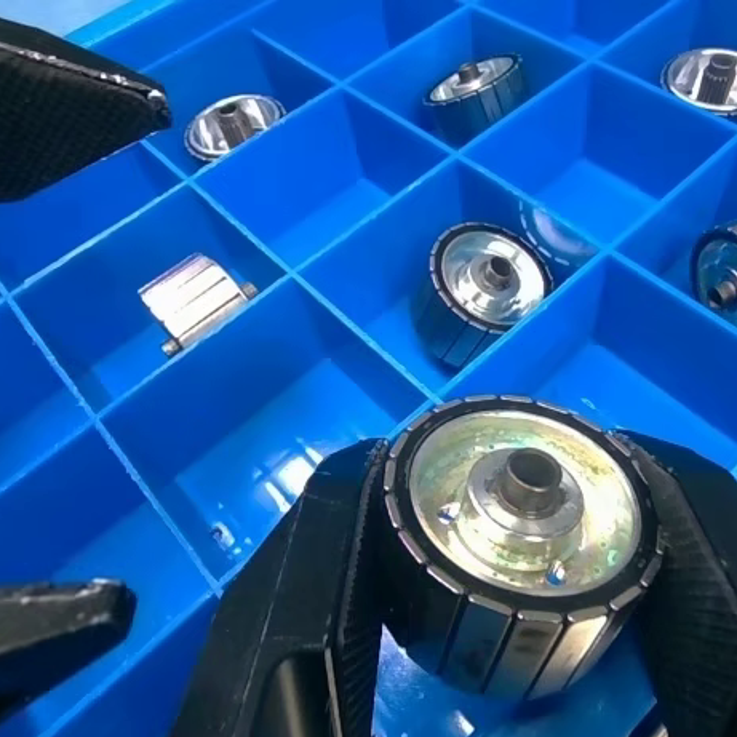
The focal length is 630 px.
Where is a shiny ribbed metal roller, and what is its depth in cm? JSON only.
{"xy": [523, 547], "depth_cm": 7.2}
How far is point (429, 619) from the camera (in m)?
0.074
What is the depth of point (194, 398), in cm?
15.2
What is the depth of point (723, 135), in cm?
16.9
